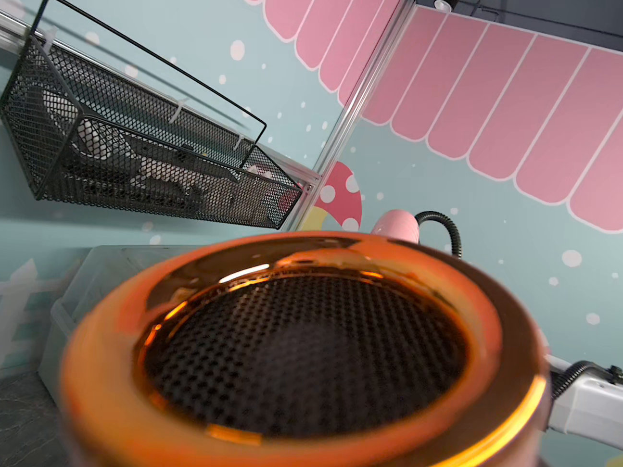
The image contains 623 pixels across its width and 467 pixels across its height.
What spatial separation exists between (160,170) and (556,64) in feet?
2.654

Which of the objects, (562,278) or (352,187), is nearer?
(562,278)

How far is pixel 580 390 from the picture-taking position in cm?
32.8

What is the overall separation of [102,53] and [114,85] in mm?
51

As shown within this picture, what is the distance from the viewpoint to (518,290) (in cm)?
68.4

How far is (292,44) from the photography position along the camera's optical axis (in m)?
0.625

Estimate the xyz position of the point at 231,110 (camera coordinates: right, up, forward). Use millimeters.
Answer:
(-151, 218, 591)

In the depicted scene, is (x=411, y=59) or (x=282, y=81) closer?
(x=282, y=81)

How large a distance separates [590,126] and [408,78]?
0.399m

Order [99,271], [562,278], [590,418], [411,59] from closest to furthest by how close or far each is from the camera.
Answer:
[590,418], [99,271], [562,278], [411,59]

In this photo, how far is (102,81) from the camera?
36.9 centimetres

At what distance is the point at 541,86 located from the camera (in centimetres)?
68.4

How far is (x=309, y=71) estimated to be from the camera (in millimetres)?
700

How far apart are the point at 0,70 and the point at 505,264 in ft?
2.821

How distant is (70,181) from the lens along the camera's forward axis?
0.273 metres

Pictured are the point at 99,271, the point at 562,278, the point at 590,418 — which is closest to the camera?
the point at 590,418

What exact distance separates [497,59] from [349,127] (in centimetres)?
37.4

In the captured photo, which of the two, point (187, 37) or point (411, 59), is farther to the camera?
point (411, 59)

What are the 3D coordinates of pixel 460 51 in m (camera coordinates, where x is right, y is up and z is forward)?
(0.365, 0.419, 0.766)

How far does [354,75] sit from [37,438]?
0.888 meters

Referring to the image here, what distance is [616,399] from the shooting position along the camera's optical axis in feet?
1.073

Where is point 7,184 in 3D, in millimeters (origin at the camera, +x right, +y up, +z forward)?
(-368, 56, 383)

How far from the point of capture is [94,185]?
0.291 meters
